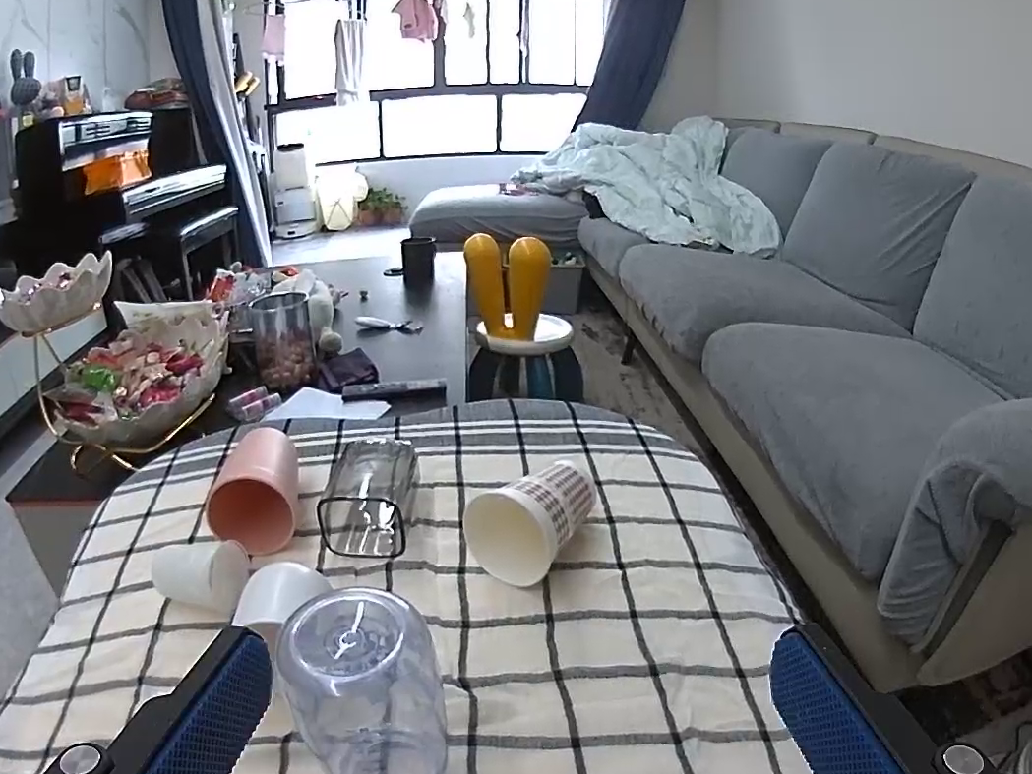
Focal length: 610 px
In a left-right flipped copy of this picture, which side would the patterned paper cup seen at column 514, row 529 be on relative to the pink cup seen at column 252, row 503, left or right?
left
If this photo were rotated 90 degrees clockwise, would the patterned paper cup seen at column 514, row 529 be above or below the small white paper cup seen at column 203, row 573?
below
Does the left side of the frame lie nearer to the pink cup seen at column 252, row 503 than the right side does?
yes
